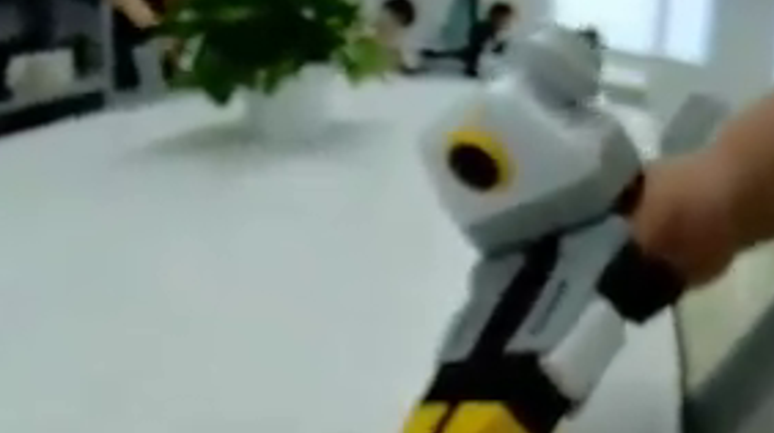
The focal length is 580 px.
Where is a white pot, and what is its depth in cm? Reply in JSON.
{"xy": [292, 113], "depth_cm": 89.2}
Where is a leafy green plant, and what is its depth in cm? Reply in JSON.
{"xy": [248, 31], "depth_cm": 78.0}
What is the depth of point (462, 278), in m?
0.487
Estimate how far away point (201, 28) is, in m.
0.782
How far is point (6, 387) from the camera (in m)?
0.321
